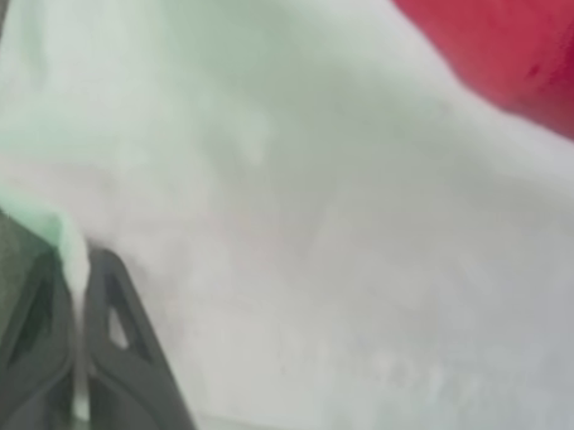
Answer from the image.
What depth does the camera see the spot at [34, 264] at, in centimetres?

It's 9.2 cm away.

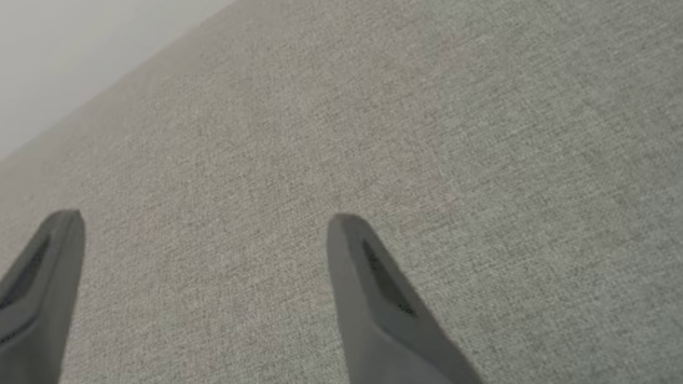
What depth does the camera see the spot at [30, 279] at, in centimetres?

It's 8.4 cm away.

